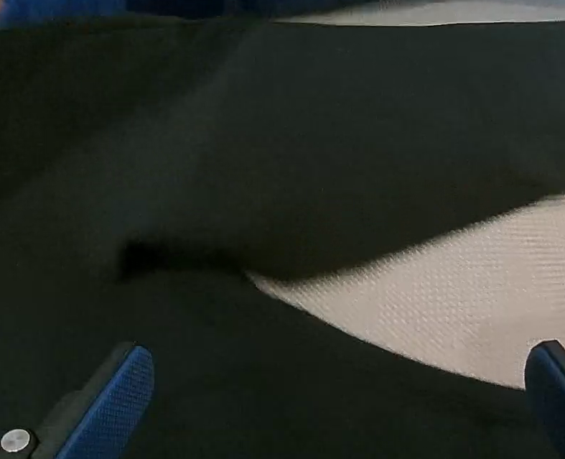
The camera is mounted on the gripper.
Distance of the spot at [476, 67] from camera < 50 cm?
Yep.

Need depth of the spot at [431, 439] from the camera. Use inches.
Around 5.7 in.

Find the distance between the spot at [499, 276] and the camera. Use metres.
Somewhere near 0.183 m.

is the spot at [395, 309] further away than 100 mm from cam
Yep.

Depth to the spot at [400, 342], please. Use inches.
About 7.0 in from the camera.

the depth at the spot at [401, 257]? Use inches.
Roughly 7.9 in.

